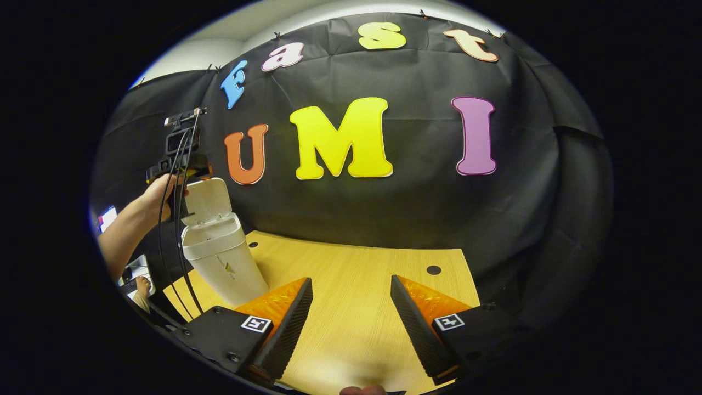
From pixel (288, 80) to the wooden desktop at (362, 296) it is 950 mm.
From the lens, pixel (353, 267) is about 603 mm away.
The estimated depth of the bin at (222, 258) from the camera is 327 mm.
The segment joining the bin at (222, 258) and pixel (470, 290) has a length of 724 mm.
Pixel (265, 103) and pixel (353, 267) are 845 mm apart.
Comparing the wooden desktop at (362, 296) with pixel (308, 207), the nearer to the camera is the wooden desktop at (362, 296).
